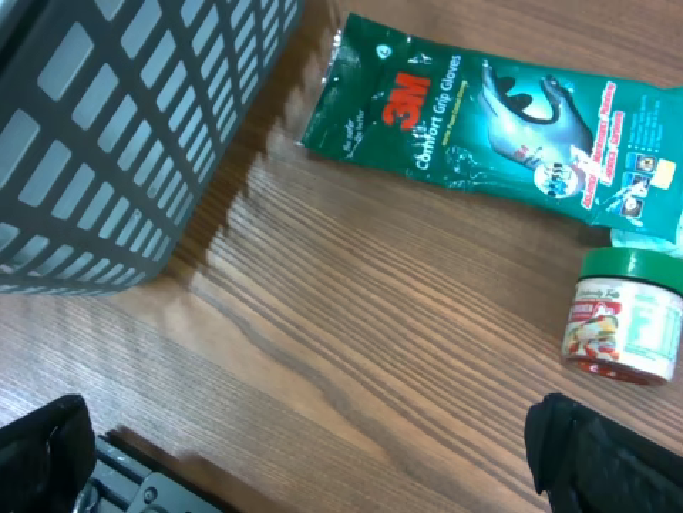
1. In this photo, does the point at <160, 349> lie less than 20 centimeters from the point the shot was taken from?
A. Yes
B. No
B
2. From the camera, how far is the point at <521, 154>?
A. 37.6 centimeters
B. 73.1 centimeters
A
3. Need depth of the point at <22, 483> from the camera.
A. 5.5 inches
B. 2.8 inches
B
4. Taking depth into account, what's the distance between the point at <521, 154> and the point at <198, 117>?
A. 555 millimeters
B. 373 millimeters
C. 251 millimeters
C
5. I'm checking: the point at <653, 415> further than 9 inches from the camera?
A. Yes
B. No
A
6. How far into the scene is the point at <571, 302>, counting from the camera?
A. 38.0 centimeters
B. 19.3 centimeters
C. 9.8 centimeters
A
